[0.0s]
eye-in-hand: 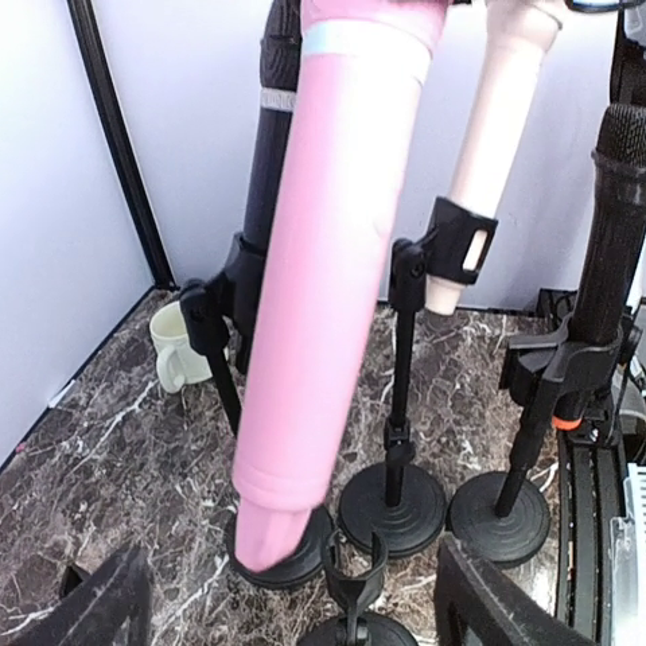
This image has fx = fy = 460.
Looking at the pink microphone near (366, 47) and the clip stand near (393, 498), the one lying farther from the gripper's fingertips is the clip stand.
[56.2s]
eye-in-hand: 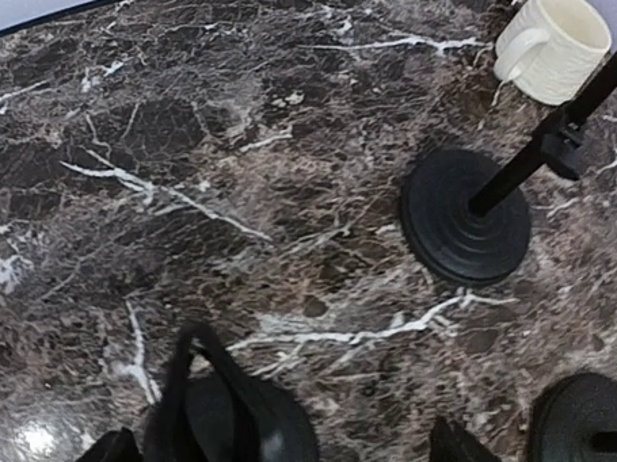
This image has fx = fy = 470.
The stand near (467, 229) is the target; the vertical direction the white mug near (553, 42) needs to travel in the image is down.
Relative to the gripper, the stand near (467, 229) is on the right.
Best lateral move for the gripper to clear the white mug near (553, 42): left.
